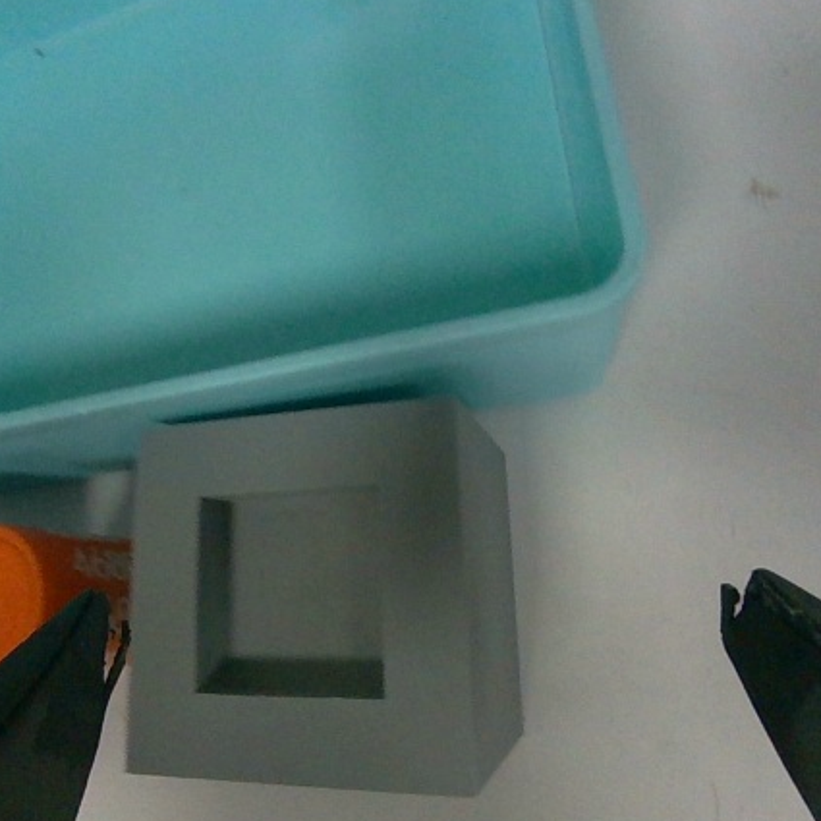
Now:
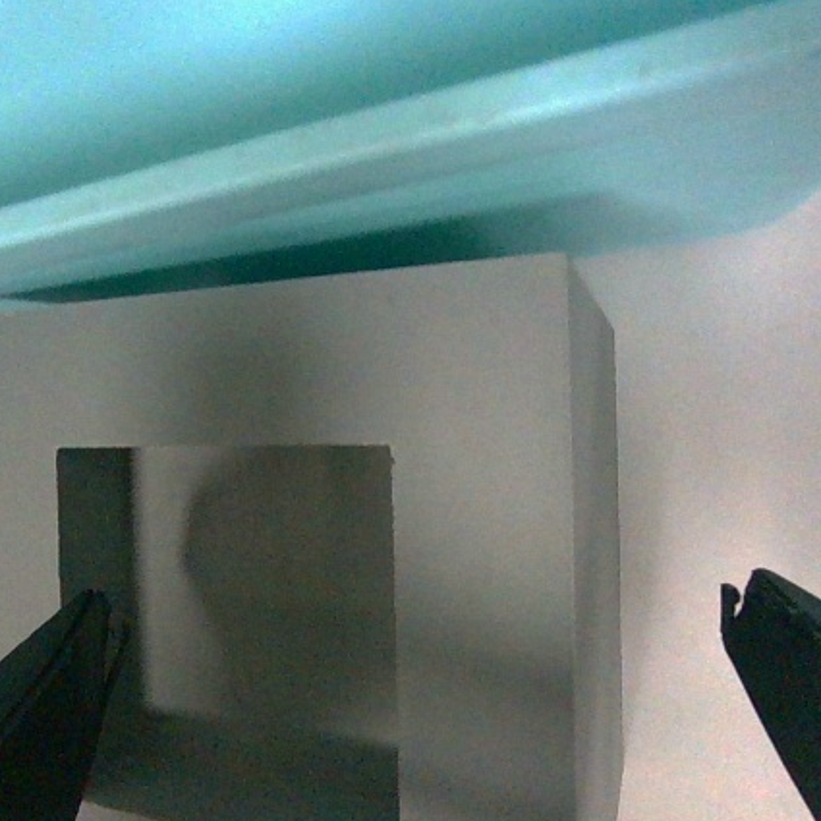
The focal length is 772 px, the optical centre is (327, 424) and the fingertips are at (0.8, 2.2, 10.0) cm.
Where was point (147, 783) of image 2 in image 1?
[236, 686]
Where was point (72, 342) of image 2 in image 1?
[209, 441]
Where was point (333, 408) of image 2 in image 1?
[344, 469]
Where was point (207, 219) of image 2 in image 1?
[295, 380]
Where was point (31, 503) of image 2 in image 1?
[182, 528]
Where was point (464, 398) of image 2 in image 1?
[406, 460]
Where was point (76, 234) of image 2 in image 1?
[230, 386]
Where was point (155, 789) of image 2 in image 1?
[241, 688]
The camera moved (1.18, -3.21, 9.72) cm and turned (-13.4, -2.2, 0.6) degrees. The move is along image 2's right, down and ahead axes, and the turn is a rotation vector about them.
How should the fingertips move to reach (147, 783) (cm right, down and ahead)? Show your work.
In image 1: (236, 686)
Lens distortion: small
Corrected for the turn = (236, 686) rotated by (13.4, 2.2, -0.6) degrees = (271, 496)
Disparity in y = 496 - 783 = -287 px
Pixels from centre = 496 - 424 = 72 px
Depth = (focal length · move down - pixels from centre · move ahead) / disparity = (772 · (-3.21) - 72 · 9.72) / (-287) = (-2478.12 - 699.84) / (-287) = -3177.96 / (-287) = 11.1 cm
Right of the camera = (x - centre x) · depth / focal length = (147 - 327) · 11.1 / 772 = -2.6 cm
Down from the camera = (y - centre y) · depth / focal length = (783 - 424) · 11.1 / 772 = 5.2 cm
From the fingertips = (right, down, depth) - fingertips = (-2.6, 5.2, 11.1) - (0.8, 2.2, 10.0) = (-3.4, 3.0, 1.1) cm
Would closing now pinch that exact spot? no
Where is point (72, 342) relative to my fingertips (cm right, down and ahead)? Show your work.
In image 1: (209, 441)
Lens distortion: small
Corrected for the turn = (209, 441) rotated by (13.4, 2.2, -0.6) degrees = (236, 259)
Disparity in x = 236 - 72 = 164 px
Pixels from centre = 236 - 327 = -91 px
Depth = (focal length · move right - pixels from centre · move ahead) / disparity = (772 · 1.18 - (-91) · 9.72) / 164 = (910.96 - (-884.52)) / 164 = 1795.48 / 164 = 10.9 cm
Right of the camera = (x - centre x) · depth / focal length = (72 - 327) · 10.9 / 772 = -3.6 cm
Down from the camera = (y - centre y) · depth / focal length = (342 - 424) · 10.9 / 772 = -1.2 cm
From the fingertips = (right, down, depth) - fingertips = (-3.6, -1.2, 10.9) - (0.8, 2.2, 10.0) = (-4.4, -3.4, 0.9) cm
Would closing now pinch that exact spot? no
